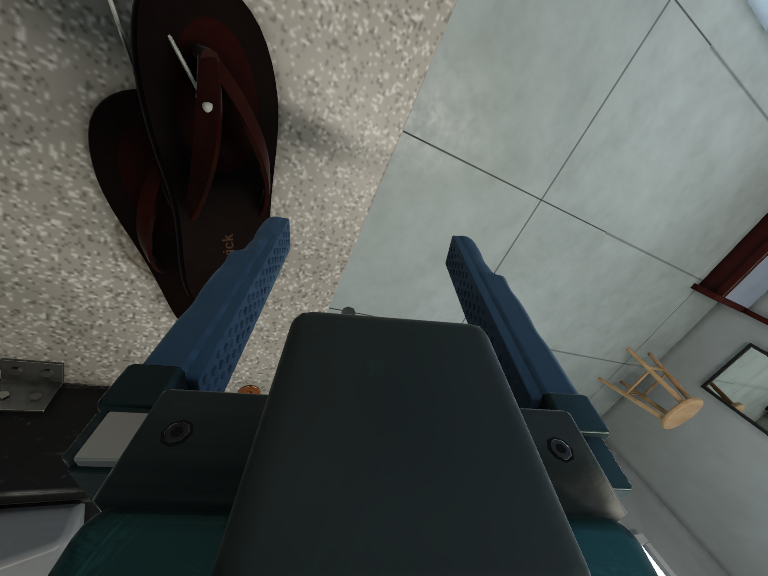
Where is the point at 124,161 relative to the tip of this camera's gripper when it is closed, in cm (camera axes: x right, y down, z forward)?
(-16.2, -5.9, 4.5)

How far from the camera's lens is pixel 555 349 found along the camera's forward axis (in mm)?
2094

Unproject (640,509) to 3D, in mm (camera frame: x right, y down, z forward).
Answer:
(1774, 1532, 2254)

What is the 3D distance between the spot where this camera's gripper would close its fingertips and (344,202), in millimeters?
129

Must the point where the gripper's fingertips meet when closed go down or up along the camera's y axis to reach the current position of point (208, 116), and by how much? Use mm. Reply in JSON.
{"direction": "up", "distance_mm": 61}

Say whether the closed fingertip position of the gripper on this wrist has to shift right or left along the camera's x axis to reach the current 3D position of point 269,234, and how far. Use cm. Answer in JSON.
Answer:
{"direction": "left", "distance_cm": 4.3}

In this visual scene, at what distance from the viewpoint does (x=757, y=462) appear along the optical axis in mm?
2059

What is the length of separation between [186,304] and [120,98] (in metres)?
0.152

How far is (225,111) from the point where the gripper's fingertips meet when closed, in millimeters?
117

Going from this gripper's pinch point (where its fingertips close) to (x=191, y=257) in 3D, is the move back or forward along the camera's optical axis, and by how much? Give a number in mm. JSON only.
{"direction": "forward", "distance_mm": 37}

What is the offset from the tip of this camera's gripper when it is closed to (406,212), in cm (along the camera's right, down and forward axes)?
(9.4, -27.1, 110.4)

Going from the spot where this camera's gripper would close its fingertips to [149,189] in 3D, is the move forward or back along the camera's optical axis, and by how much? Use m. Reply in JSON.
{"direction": "forward", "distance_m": 0.038}

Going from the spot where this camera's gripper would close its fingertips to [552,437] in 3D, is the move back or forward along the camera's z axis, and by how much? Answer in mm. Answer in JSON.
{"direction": "back", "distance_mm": 105}

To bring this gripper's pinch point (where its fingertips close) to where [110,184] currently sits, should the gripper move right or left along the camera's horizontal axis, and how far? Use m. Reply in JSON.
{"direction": "left", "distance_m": 0.175}

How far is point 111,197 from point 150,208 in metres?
0.040

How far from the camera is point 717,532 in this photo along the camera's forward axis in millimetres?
2146

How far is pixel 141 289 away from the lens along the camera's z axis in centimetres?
27.3

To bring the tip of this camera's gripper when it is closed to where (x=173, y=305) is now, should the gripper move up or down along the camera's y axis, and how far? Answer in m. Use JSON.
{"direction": "down", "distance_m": 0.038}

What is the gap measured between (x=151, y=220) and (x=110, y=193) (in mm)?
41

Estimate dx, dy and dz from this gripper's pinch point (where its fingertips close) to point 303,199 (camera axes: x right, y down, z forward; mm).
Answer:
(-60, -50, 104)
